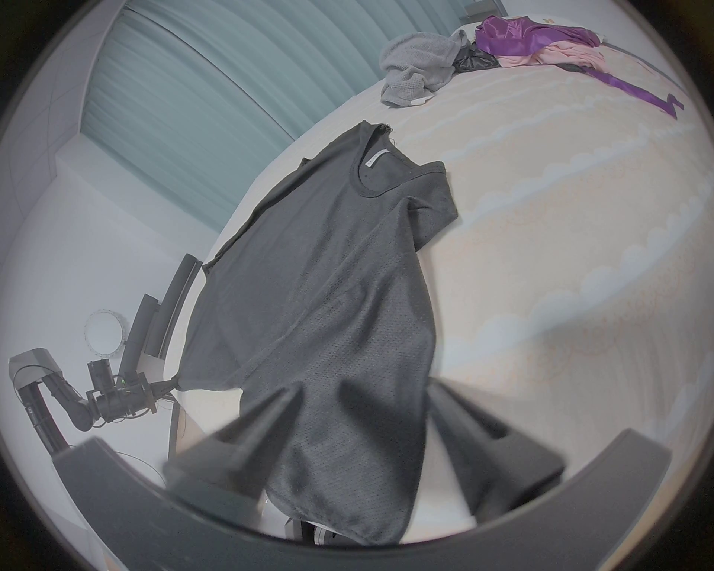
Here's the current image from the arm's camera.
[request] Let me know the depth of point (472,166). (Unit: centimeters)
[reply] 12.5 centimeters
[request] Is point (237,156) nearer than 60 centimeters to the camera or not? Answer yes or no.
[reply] no
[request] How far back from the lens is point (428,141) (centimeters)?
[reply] 17.3 centimeters
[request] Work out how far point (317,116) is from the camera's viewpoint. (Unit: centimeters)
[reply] 111.6 centimeters
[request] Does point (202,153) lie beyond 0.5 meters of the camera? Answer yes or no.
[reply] yes
